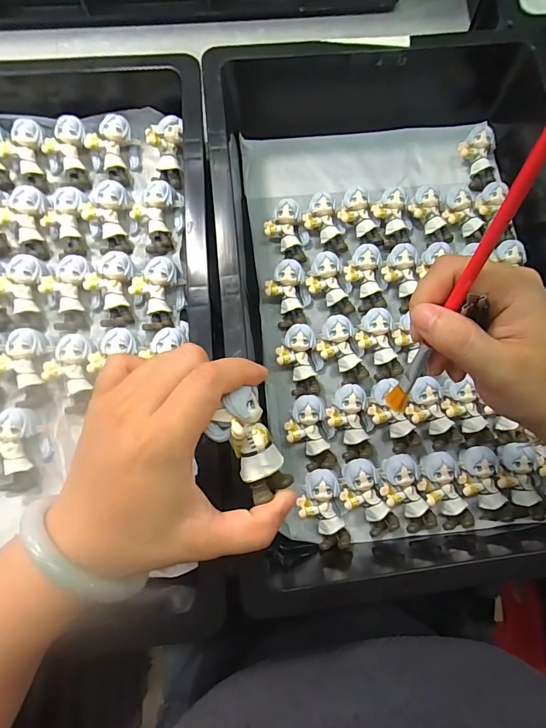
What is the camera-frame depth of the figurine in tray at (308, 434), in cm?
34.4
